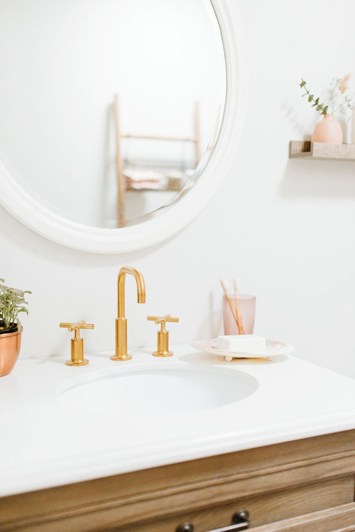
The white bar of soap — real length? Roughly is fine. Reply in plain English.
=> About 0.1 m, I think.
depth from camera for the bamboo toothbrush at pixel <238, 308>
Roughly is fine. Reply in plain English.
=> Somewhere near 1.7 m.
I'd like the real length of the oval undermount sink, please. Roughly is fine. Reply in plain English.
=> 0.4 m.
